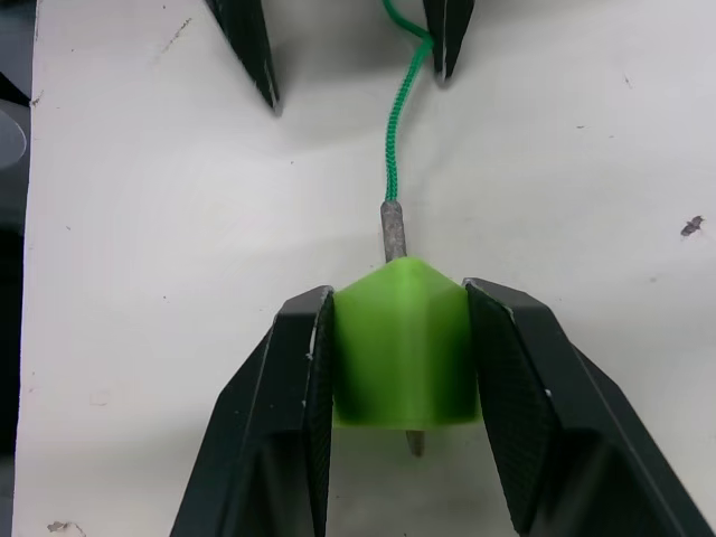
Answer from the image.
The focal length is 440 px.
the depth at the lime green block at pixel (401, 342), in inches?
3.1 in
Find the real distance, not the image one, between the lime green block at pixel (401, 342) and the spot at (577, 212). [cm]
6.1 cm
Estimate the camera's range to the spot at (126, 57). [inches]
5.2 in
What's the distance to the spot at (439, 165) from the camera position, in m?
0.113 m
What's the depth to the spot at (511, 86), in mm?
121 mm
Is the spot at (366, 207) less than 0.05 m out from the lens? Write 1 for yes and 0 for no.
0
